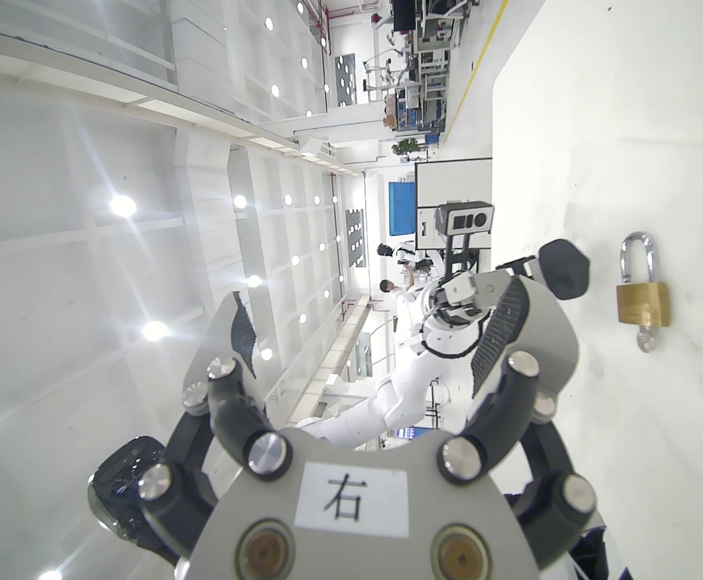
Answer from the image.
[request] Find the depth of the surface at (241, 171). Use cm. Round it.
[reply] about 457 centimeters
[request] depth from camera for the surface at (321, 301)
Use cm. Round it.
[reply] about 705 centimeters
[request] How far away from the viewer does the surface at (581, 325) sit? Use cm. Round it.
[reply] about 31 centimeters
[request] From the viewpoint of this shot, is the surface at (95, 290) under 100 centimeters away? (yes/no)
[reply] no
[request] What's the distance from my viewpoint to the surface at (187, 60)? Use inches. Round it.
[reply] about 132 inches
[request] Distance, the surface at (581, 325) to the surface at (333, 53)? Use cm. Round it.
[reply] about 870 centimeters
